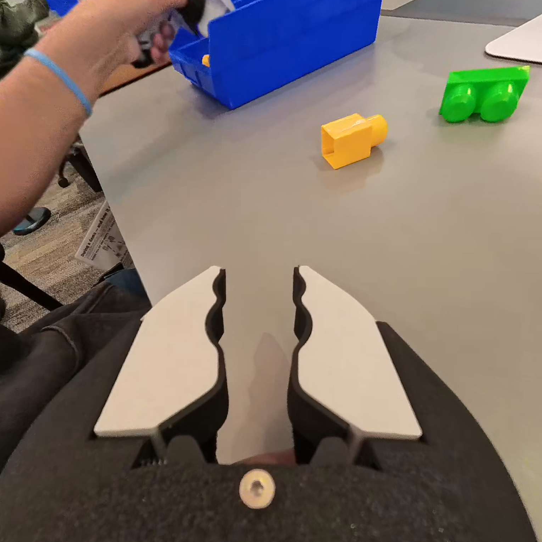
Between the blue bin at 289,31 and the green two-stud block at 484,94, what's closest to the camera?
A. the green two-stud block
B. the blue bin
A
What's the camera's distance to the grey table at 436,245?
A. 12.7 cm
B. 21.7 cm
B
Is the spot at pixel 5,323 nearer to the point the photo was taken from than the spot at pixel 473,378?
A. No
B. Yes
A
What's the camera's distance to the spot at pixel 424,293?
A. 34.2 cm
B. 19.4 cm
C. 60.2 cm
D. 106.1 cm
B
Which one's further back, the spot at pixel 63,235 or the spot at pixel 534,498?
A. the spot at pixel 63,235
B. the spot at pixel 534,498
A
